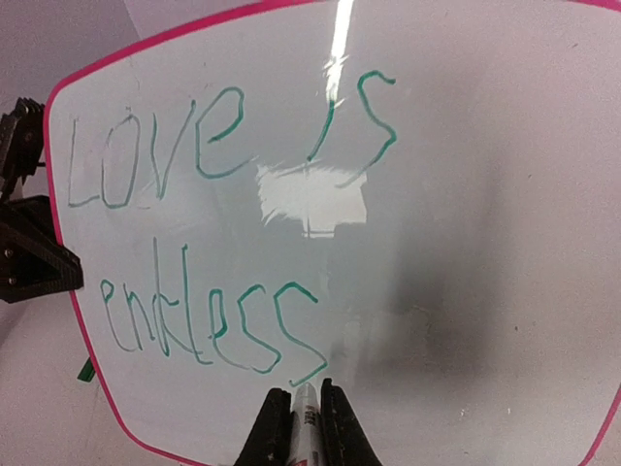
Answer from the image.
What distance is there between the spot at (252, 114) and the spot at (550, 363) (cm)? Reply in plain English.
The actual distance between the spot at (252, 114) and the spot at (550, 363) is close to 17.9 centimeters.
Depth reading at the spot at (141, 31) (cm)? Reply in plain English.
The estimated depth of the spot at (141, 31) from the camera is 60.4 centimeters.
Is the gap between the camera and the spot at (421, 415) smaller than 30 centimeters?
Yes
